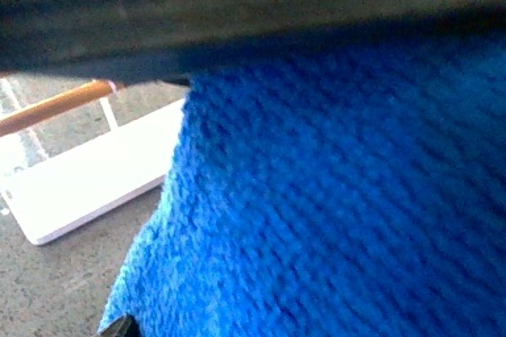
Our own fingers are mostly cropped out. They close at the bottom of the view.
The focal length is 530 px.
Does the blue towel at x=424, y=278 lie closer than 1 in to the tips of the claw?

No.

